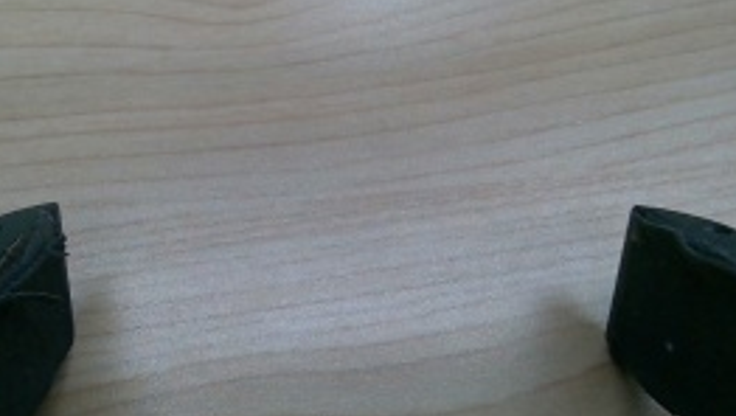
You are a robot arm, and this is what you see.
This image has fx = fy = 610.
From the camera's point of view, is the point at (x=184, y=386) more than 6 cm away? Yes
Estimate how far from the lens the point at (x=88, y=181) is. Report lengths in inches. 4.2 in from the camera.
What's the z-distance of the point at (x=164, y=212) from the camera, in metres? 0.105 m, roughly.
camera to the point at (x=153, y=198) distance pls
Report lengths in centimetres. 10.6 cm or so.
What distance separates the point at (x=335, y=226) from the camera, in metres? 0.108 m.
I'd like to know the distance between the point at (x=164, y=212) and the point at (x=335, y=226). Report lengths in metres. About 0.031 m.
